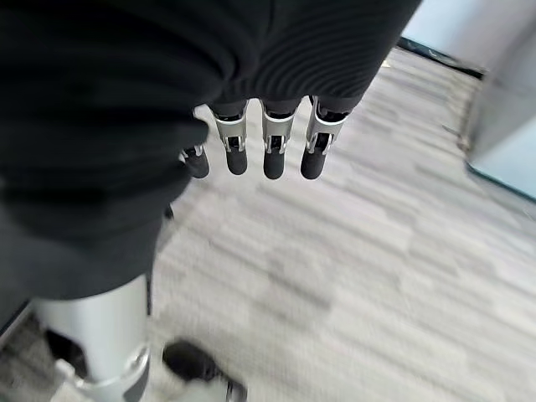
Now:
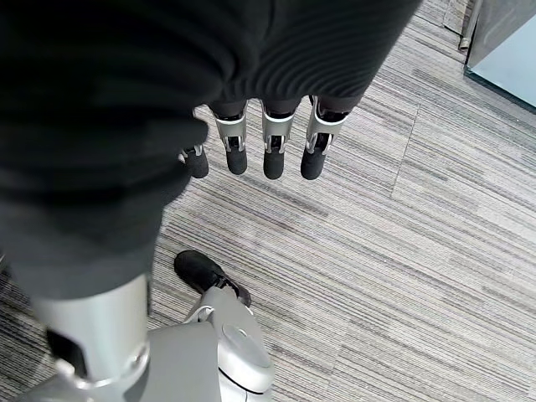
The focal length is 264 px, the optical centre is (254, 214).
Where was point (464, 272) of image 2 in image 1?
[483, 382]
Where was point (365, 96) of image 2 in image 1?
[367, 188]
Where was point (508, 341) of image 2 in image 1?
out of view
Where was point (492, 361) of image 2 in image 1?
out of view
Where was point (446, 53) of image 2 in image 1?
[447, 150]
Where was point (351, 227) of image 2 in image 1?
[355, 322]
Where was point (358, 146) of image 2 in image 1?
[361, 235]
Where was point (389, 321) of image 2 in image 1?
out of view
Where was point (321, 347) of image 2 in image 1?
out of view
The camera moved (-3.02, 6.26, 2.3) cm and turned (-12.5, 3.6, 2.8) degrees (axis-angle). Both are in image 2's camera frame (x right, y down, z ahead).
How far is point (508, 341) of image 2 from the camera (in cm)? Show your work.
In image 1: out of view, so can't triangulate
Estimated depth: about 57.8 cm
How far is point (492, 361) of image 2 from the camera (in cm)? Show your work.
In image 1: out of view, so can't triangulate
Estimated depth: about 56.4 cm
